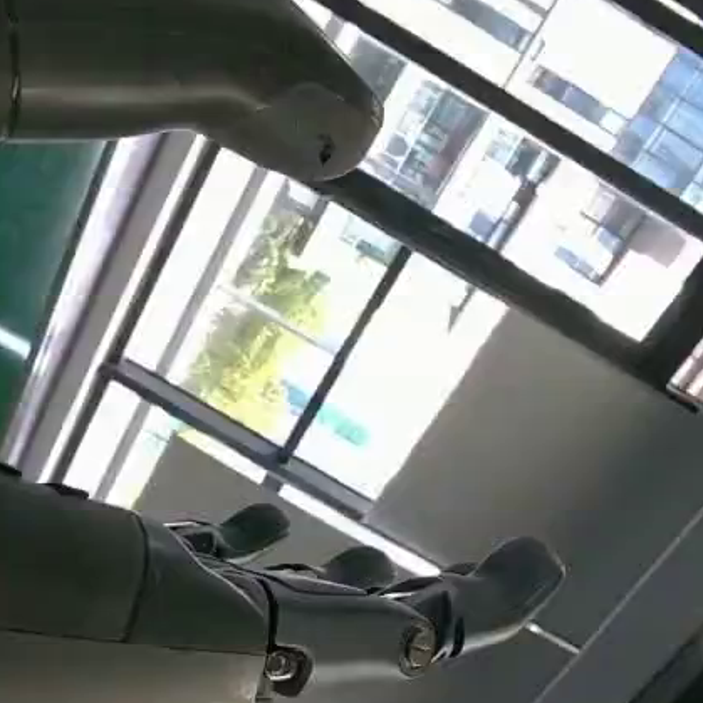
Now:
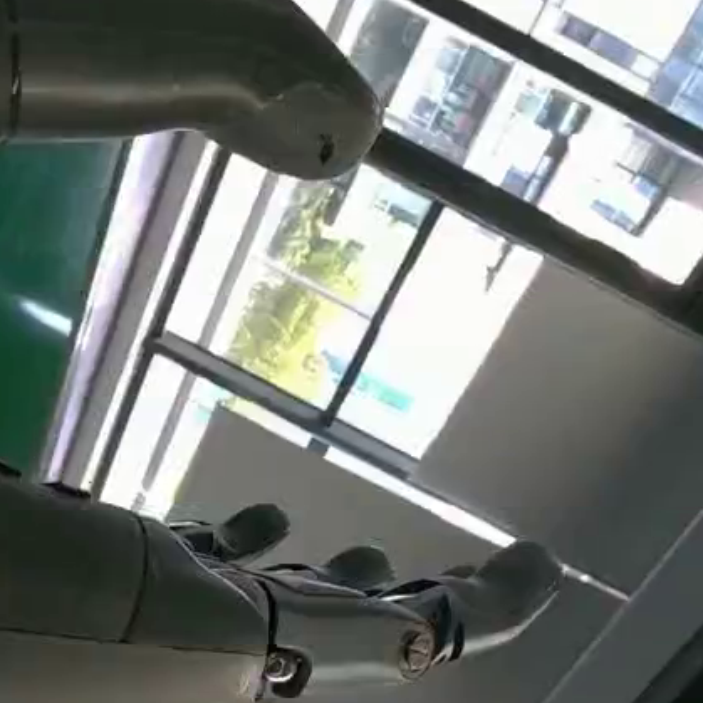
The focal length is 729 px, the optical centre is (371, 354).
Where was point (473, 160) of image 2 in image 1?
[443, 202]
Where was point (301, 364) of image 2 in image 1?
[259, 394]
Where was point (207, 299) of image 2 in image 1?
[168, 327]
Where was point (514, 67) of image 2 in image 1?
[487, 114]
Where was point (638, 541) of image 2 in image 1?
[589, 591]
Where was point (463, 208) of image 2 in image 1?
[429, 251]
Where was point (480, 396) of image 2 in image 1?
[439, 438]
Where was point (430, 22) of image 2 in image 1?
[407, 65]
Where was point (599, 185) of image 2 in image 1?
[564, 233]
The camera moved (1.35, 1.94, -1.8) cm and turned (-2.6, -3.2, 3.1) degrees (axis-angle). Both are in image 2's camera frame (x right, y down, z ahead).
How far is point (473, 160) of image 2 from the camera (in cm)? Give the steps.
Match in image 1: (443, 202)
Lens distortion: small
Corrected for the turn = (443, 202) rotated by (2.6, 3.2, -3.1) degrees = (476, 161)
Shift in x = 476 - 473 = 3 px, too small to triangulate
Depth ≈ 311.0 cm
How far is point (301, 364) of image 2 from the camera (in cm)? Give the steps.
Match in image 1: (259, 394)
Lens distortion: small
Corrected for the turn = (259, 394) rotated by (2.6, 3.2, -3.1) degrees = (302, 366)
Shift in y = 366 - 364 = 2 px, too small to triangulate
Depth ≈ 341.2 cm
